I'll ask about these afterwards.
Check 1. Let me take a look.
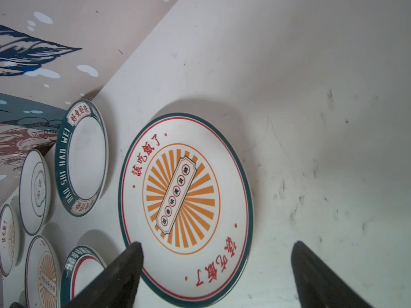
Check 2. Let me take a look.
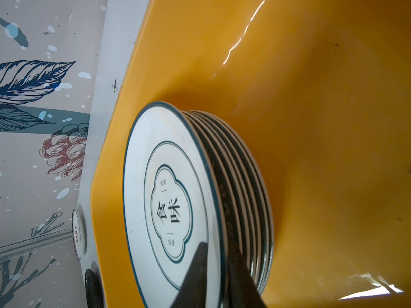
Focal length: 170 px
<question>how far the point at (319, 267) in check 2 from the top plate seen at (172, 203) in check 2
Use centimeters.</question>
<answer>Roughly 11.6 cm.</answer>
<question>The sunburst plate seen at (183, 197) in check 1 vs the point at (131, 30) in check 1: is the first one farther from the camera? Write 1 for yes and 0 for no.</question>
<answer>0</answer>
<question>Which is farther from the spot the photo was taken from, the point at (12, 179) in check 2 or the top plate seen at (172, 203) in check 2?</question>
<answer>The point at (12, 179) in check 2.</answer>
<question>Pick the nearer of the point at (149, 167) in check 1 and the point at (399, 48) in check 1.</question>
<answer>The point at (399, 48) in check 1.</answer>
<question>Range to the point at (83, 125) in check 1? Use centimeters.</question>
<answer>Roughly 32.1 cm.</answer>
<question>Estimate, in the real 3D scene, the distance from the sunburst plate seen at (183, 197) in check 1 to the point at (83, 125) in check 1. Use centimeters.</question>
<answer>Roughly 24.6 cm.</answer>
